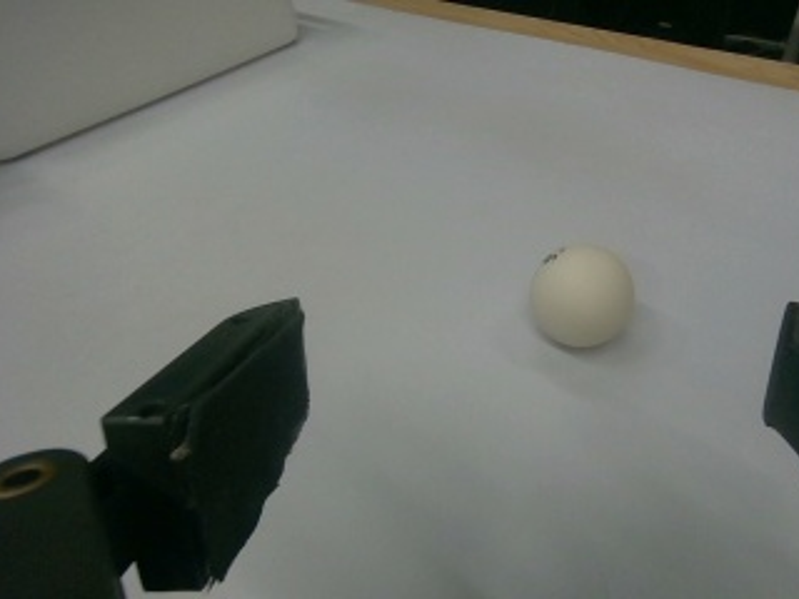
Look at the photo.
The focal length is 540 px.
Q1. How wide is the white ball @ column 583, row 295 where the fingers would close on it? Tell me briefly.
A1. The width across the white ball @ column 583, row 295 works out to 0.038 m.

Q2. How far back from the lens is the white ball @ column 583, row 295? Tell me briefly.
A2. The camera is separated from the white ball @ column 583, row 295 by 0.196 m.

